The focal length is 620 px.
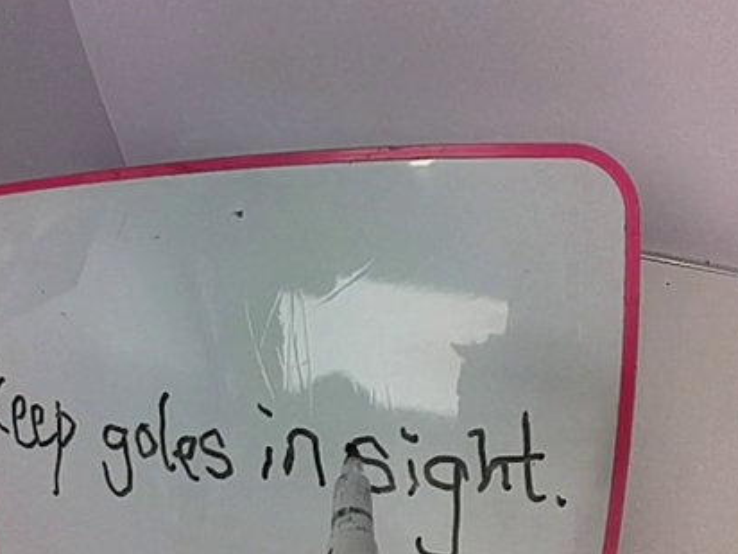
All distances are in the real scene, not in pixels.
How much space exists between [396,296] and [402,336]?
1.5cm

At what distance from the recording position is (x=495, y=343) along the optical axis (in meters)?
0.23

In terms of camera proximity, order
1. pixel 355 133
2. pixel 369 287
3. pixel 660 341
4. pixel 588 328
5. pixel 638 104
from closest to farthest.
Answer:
pixel 588 328 < pixel 369 287 < pixel 660 341 < pixel 638 104 < pixel 355 133

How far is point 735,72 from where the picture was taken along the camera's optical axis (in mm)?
445

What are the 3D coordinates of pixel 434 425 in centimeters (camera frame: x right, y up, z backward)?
(2.6, -5.8, -23.5)

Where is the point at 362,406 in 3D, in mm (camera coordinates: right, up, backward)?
(-2, -51, -243)

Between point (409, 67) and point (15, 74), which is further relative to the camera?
point (15, 74)

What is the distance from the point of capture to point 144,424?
27.1 cm

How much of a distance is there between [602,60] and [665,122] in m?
0.08

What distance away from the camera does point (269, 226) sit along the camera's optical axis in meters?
0.25

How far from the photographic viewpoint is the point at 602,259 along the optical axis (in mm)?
216

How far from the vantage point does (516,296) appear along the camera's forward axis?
225 mm

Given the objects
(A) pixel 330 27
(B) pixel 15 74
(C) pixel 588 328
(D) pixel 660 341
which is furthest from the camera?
(B) pixel 15 74

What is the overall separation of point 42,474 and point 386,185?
23.7 cm

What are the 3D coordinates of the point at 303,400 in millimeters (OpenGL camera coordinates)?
(-27, -51, -250)

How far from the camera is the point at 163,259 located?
0.27 meters

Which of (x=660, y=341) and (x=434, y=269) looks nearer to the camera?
(x=434, y=269)

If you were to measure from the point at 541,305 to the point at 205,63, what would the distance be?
650 millimetres

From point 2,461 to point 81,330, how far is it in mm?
105

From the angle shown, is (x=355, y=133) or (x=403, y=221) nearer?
(x=403, y=221)

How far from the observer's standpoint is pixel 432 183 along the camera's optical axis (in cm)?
23.3

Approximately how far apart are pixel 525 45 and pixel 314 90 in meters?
0.26

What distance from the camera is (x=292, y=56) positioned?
2.188 feet
